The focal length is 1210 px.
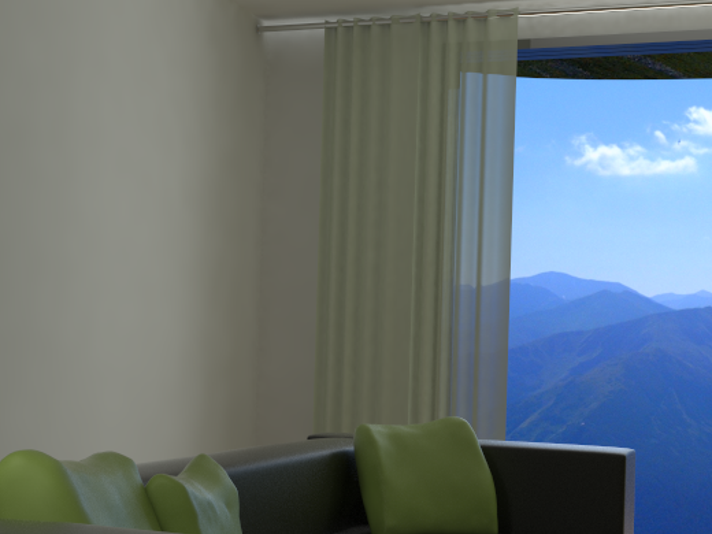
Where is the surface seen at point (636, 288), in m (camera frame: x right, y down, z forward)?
(2.74, 0.21, 11.79)

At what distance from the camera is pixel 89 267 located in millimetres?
4955

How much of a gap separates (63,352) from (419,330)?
194 cm

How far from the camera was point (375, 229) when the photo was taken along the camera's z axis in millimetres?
6168

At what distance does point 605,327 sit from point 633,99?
2.25 m

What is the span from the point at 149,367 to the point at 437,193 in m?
1.69

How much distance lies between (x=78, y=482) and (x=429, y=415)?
422 cm

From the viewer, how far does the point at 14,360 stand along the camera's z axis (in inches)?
176

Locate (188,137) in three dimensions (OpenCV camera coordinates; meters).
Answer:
(-0.78, -0.60, 5.75)

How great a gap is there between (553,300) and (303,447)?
8.82m

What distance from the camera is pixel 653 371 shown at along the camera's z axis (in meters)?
11.7

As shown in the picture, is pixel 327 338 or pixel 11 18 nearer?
pixel 11 18

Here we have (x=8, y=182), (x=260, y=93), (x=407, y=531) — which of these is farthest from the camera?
(x=260, y=93)

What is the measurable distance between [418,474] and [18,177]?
78.7 inches

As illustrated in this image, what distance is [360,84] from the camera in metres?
6.26

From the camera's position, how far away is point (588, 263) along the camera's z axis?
39.0 feet

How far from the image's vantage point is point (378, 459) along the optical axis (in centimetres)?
340

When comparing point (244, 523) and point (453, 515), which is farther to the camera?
point (453, 515)

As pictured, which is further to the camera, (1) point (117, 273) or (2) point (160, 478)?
(1) point (117, 273)

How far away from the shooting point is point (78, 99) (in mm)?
4899

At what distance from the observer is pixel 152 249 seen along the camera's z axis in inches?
214

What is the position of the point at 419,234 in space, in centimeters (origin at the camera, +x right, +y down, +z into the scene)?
(32, -16, 611)

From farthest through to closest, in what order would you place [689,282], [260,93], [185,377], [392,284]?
[689,282] > [260,93] > [392,284] > [185,377]
